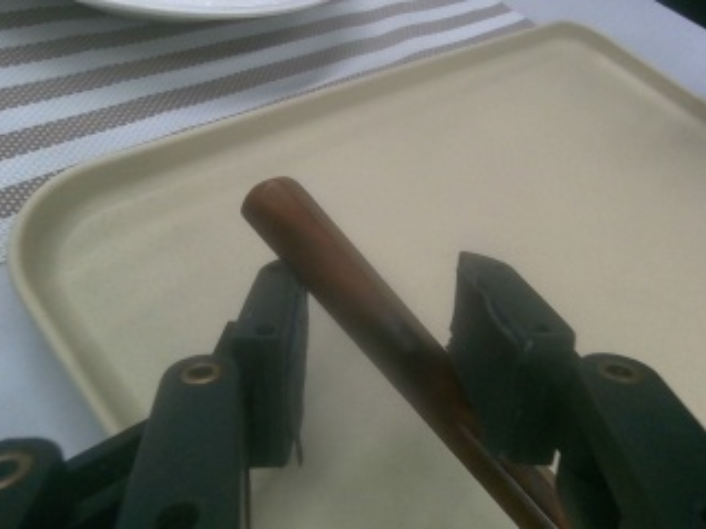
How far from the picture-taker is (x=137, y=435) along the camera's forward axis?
0.218 feet

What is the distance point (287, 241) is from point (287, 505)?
0.07m

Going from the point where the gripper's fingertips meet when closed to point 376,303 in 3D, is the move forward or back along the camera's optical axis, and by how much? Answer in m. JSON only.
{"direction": "back", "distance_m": 0.023}

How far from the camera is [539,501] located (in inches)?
3.42

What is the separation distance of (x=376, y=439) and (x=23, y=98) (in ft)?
0.56

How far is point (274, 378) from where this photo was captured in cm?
7.2

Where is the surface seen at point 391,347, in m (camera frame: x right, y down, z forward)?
(0.007, 0.016, 0.090)

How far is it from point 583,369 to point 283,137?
5.82 inches

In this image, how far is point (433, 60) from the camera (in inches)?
9.54

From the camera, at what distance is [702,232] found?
9.41 inches

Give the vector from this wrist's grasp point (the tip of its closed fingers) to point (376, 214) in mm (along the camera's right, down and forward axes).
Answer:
(3, -26, 66)

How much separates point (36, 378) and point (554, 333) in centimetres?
11.8

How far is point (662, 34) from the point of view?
412 mm

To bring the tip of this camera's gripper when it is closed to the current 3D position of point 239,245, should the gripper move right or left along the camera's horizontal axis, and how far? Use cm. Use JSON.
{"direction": "left", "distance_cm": 4.2}

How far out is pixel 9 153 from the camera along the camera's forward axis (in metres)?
0.15

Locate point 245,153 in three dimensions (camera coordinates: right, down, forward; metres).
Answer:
(-0.040, -0.042, 0.177)

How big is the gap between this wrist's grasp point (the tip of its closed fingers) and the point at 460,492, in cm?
5.9

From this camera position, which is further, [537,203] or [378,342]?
[537,203]

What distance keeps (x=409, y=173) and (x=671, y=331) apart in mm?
120

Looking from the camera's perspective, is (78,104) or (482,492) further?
(78,104)

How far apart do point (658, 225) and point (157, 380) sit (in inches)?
9.03

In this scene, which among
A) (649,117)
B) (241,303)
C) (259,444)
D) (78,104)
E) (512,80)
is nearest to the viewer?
(259,444)

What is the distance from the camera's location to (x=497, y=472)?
0.09 m

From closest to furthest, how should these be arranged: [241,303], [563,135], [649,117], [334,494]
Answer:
1. [334,494]
2. [241,303]
3. [563,135]
4. [649,117]

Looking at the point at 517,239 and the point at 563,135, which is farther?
the point at 563,135

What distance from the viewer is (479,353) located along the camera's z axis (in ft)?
0.28

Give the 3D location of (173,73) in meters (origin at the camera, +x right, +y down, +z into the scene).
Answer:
(-0.076, -0.081, 0.199)
